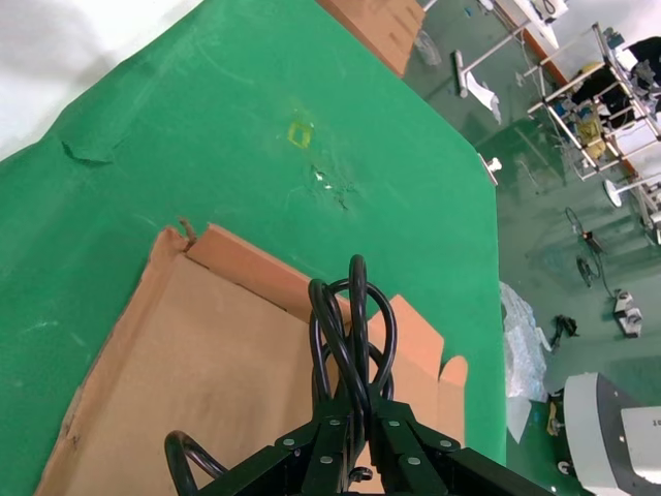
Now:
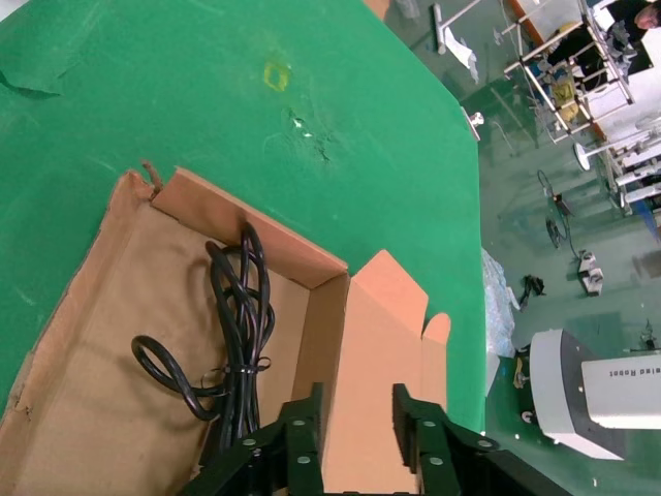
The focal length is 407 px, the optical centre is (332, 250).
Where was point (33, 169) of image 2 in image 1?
[88, 227]
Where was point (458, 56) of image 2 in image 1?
[480, 98]
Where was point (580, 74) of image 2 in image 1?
[606, 112]
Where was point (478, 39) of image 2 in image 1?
[500, 82]
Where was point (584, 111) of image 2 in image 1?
[611, 148]
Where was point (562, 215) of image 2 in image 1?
[593, 253]
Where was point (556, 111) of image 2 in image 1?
[582, 148]
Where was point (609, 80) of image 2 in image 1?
[636, 117]
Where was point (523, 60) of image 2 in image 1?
[546, 100]
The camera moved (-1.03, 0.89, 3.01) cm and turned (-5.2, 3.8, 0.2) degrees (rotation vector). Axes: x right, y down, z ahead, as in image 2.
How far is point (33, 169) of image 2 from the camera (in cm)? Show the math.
In image 1: (88, 227)
Lens distortion: small
Without the rotation = (88, 227) rotated by (5.2, -3.8, -0.2) degrees = (47, 189)
Disparity in y = 189 - 169 = 20 px
Pixels from centre = 189 - 250 = -61 px
Depth = (focal length * move down - pixels from centre * move ahead) / disparity = (407 * 0.89 - (-61) * 3.01) / 20 = (362.23 - (-183.61)) / 20 = 545.84 / 20 = 27.3 cm
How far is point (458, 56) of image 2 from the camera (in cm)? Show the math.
In image 1: (480, 98)
Lens distortion: small
Without the rotation = (480, 98) rotated by (5.2, -3.8, -0.2) degrees = (455, 58)
Disparity in x = 455 - 458 = -3 px, too small to triangulate
Depth: about 308.9 cm
